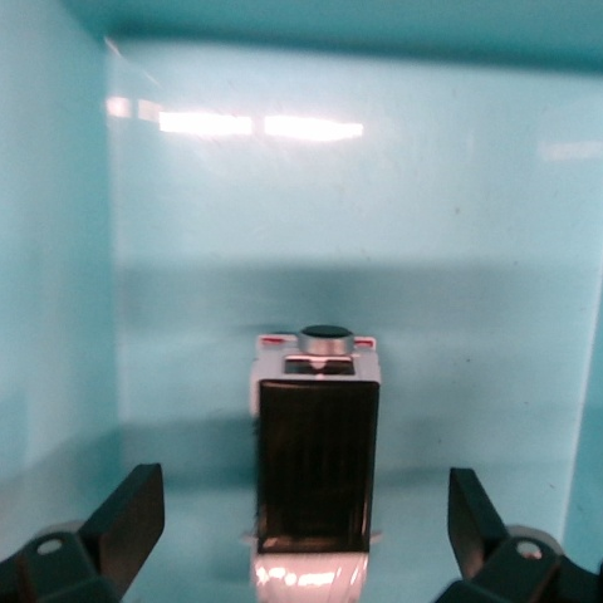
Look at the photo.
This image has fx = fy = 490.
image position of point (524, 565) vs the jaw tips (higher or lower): lower
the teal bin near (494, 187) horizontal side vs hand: right
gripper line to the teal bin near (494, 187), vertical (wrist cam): 104 mm up
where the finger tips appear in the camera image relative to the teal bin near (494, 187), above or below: below
